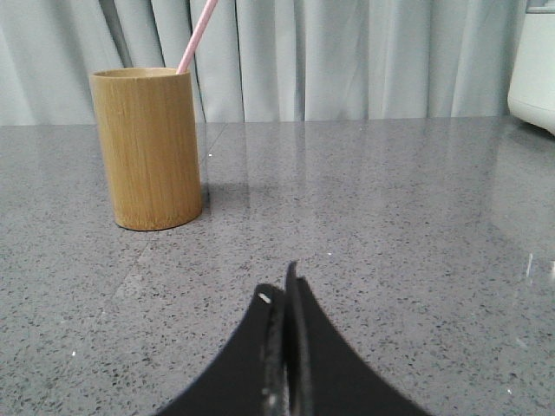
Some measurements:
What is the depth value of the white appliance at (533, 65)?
Approximately 0.597 metres.
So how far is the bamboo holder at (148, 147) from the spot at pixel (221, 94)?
Approximately 0.431 metres.
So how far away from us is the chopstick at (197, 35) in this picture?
Approximately 0.367 metres.
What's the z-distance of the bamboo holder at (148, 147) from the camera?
Approximately 0.345 metres.
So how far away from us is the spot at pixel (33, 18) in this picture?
Approximately 0.710 metres.
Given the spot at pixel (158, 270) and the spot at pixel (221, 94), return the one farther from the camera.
The spot at pixel (221, 94).
